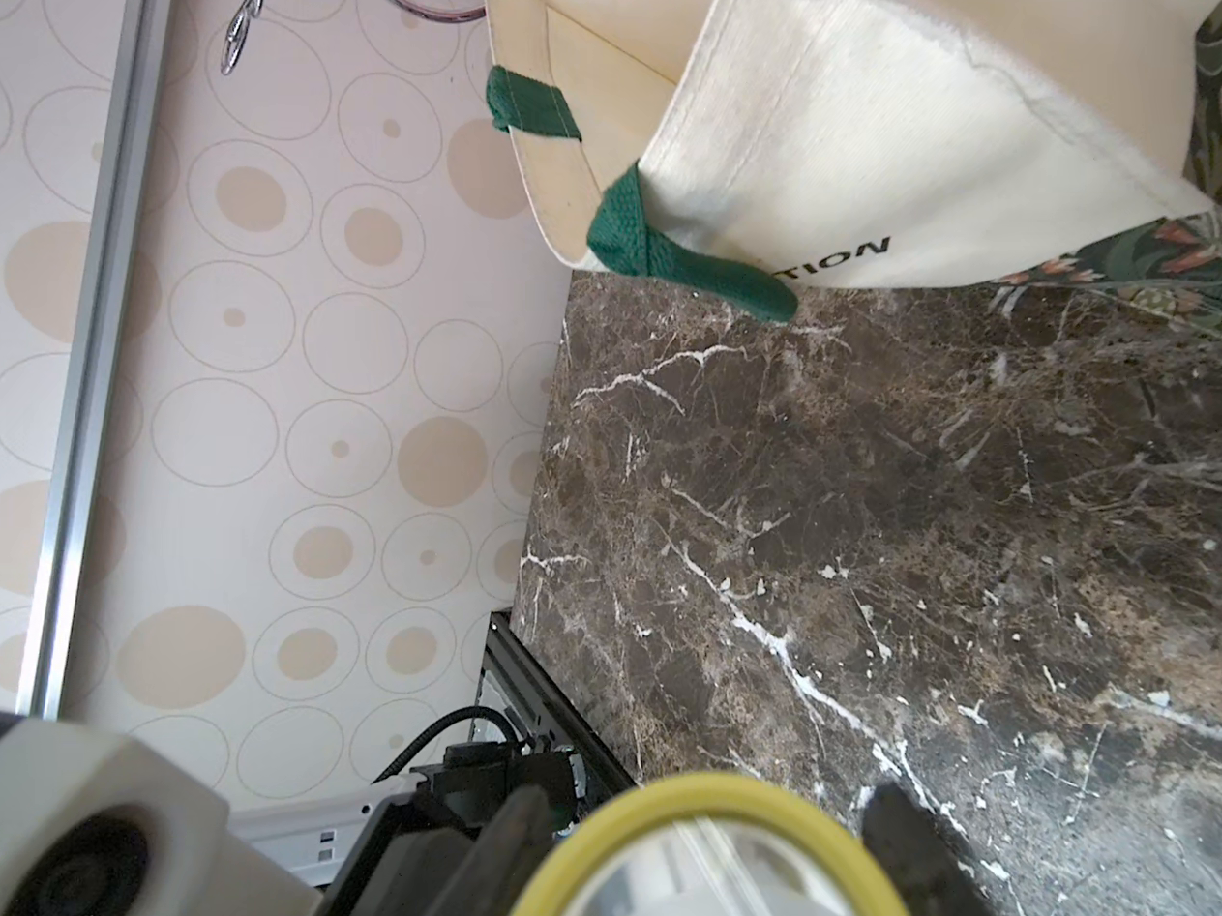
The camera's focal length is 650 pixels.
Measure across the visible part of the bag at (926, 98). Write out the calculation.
True span ≈ 26.5 cm
Edge pixels: (490, 98), (1195, 98)
Apparent span = 1195 - 490 = 705 px
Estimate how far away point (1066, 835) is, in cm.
27.3
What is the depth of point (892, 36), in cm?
14.0
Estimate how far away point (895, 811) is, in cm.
8.5
